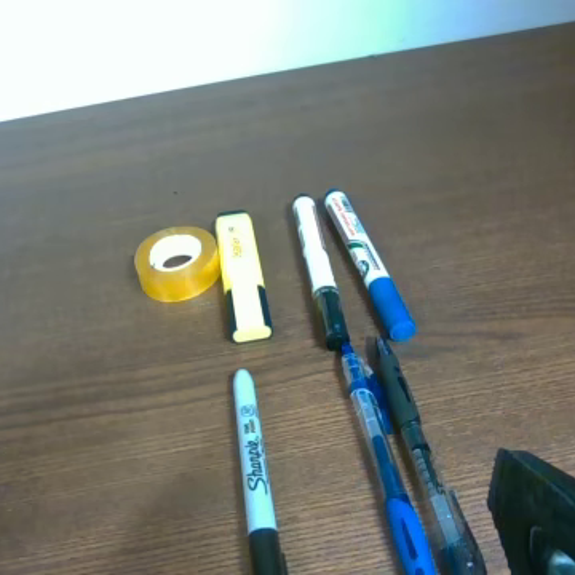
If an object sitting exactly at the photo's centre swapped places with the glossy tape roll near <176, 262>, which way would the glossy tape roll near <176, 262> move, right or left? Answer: right
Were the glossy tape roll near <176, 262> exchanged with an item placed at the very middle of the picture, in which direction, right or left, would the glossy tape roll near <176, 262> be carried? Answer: right
